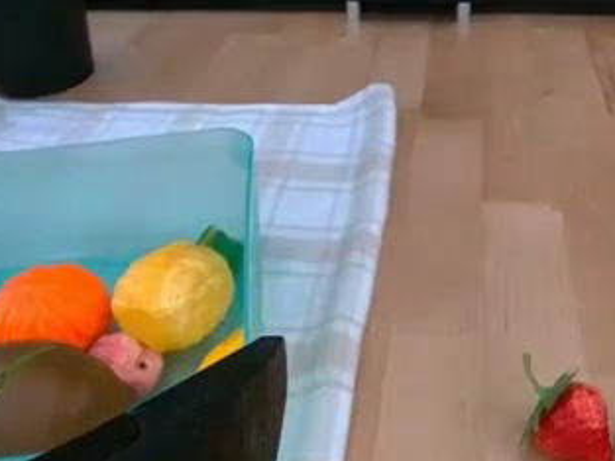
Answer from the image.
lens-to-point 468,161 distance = 16.5in
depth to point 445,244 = 14.1in
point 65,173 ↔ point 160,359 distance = 4.8in
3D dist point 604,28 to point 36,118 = 19.3in
